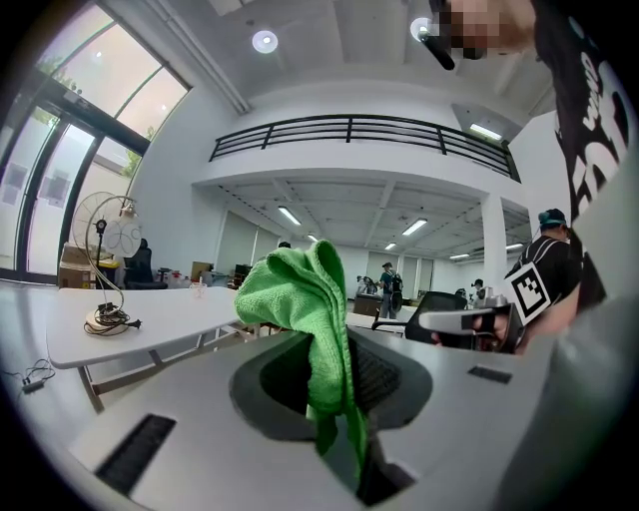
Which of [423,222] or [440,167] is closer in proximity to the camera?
[440,167]

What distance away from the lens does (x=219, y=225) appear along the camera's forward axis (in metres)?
3.481

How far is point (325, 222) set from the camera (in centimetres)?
496.2

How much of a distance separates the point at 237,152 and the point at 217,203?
1435 mm

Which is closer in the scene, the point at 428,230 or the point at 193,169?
the point at 193,169

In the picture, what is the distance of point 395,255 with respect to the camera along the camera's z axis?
5600mm

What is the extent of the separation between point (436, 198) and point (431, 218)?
1038mm

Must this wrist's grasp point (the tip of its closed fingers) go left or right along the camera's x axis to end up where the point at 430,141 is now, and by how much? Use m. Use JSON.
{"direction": "right", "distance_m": 1.769}

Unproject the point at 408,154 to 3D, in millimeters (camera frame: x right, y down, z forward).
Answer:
(1182, -1373, 1673)

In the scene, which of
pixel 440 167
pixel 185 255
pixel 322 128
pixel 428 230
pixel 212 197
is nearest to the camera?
pixel 440 167

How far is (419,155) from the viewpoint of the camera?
164.0 cm

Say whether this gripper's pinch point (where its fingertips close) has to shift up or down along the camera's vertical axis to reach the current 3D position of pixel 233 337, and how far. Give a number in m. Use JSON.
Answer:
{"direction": "down", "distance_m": 0.618}

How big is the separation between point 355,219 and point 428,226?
2.118 m

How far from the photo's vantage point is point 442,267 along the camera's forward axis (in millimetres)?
5206

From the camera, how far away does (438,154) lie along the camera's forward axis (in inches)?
62.40

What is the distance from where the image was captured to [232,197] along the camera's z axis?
3708 mm

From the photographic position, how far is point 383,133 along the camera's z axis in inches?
77.51

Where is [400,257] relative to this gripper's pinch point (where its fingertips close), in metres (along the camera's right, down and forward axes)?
(3.137, 0.098, 5.535)

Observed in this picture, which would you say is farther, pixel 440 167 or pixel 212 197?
pixel 212 197

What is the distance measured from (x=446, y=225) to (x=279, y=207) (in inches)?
172.94

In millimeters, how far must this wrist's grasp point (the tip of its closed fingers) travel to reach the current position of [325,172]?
2224

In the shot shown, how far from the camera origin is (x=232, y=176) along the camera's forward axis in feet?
7.393

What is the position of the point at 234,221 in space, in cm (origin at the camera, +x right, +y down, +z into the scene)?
(-262.6, -99.0, 406.2)

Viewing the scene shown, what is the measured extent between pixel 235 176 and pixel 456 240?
6564mm

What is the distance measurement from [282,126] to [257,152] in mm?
836

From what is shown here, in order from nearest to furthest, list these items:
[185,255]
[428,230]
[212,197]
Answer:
[185,255] → [212,197] → [428,230]

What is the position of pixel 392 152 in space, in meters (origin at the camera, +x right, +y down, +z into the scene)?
(0.964, -1.400, 1.722)
